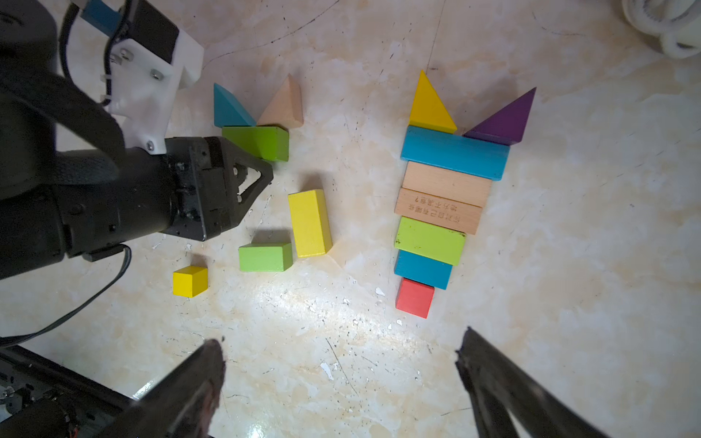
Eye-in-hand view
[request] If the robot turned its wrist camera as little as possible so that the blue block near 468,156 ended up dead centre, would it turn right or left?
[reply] right
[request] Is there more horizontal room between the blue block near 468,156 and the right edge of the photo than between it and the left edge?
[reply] no
